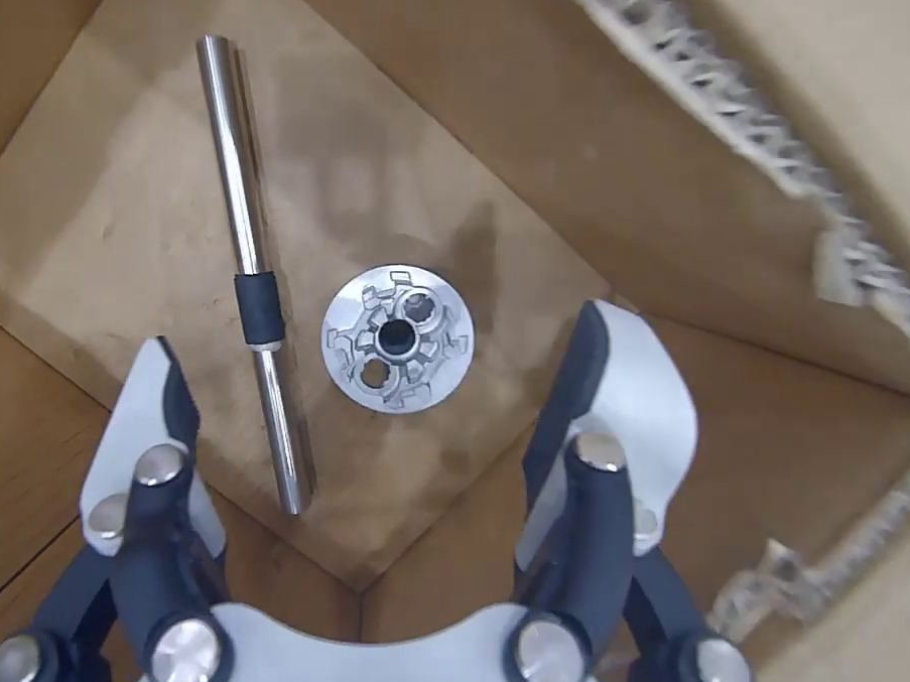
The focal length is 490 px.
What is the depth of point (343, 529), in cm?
27.1
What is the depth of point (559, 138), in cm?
14.5
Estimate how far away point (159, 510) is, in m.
0.08
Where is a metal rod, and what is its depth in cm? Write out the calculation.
Pixel: (245, 213)
Endpoints: (213, 35), (298, 515)
Apparent span = √((298 - 213)² + (515 - 35)²) = 487 px
Actual span ≈ 23.2 cm
Distance = focal length · actual span / apparent span = 490 · 23.2 / 487 = 23.3 cm
